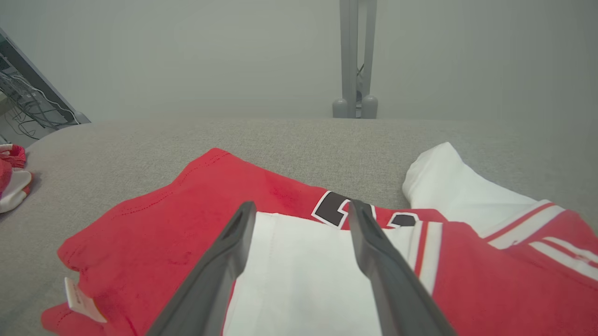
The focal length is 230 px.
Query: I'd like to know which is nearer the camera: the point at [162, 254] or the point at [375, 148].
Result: point at [162, 254]
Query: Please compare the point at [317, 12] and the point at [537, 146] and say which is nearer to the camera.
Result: point at [537, 146]
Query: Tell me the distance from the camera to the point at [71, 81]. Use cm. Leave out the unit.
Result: 71.2
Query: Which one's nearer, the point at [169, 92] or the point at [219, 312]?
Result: point at [219, 312]
